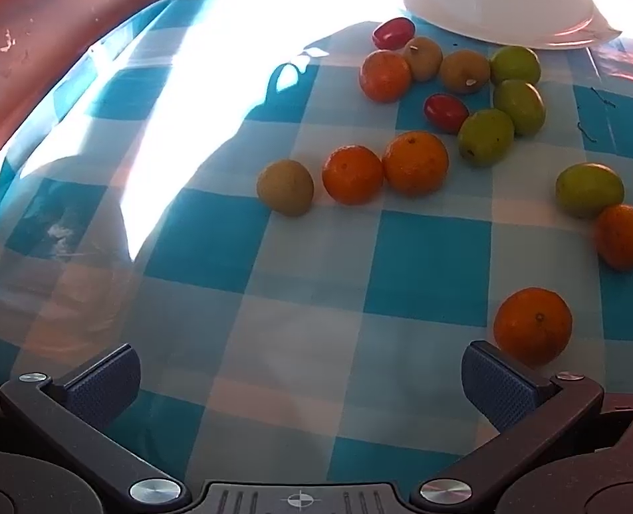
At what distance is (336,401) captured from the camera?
0.199 m

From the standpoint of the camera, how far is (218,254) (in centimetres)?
24.4

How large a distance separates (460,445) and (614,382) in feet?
0.246

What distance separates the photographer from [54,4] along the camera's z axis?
29.0 cm

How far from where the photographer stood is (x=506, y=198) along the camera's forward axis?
0.240 meters

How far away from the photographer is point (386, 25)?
30.3cm

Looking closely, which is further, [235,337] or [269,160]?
[269,160]

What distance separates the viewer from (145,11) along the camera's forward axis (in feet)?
1.242

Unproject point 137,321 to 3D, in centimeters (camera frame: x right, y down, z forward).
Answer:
(-8.6, 3.2, 22.8)

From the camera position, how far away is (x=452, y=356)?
203 mm

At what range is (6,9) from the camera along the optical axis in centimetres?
24.9

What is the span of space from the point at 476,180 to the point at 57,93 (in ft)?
0.962

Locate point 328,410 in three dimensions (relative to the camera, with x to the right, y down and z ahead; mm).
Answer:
(5, 63, 197)

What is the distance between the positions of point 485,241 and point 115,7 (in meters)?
0.347

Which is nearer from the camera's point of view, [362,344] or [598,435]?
[598,435]

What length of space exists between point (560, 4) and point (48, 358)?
425mm

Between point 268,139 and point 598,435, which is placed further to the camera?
point 268,139

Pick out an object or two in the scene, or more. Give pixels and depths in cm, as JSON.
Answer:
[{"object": "table", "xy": [234, 273], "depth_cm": 23.7}]
